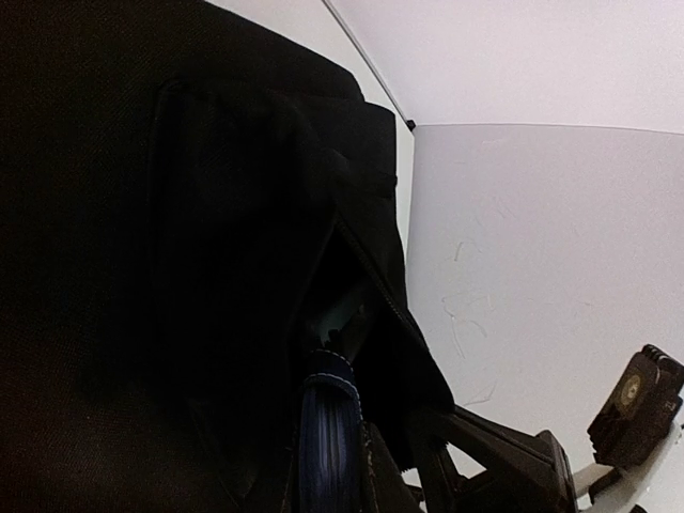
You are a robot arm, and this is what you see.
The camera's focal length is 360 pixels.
Looking at this photo, what's the depth of the point at column 94, row 159 (inches)? Format: JSON
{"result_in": 3.2}
Of the point at column 449, row 113 and the point at column 615, row 369, which one is farther from the camera? Format: JSON
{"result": "point at column 449, row 113"}
Determine whether the point at column 453, row 122 is positioned farther from the camera than the point at column 42, row 301. Format: JSON
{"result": true}
How far away does the point at column 112, row 47 sit from the point where this was shot (inches)? Format: JSON
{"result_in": 3.0}
Give me the range from the camera to the point at column 433, row 414. (in inches) Format: JSON
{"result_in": 6.1}
How much is the distance from the point at column 94, row 159 to the point at column 42, row 301 (inches)? Format: JSON
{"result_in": 1.6}
Calculate the distance from the point at column 112, row 47 to the point at column 615, row 369. (in inches) Format: JSON
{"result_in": 34.1}
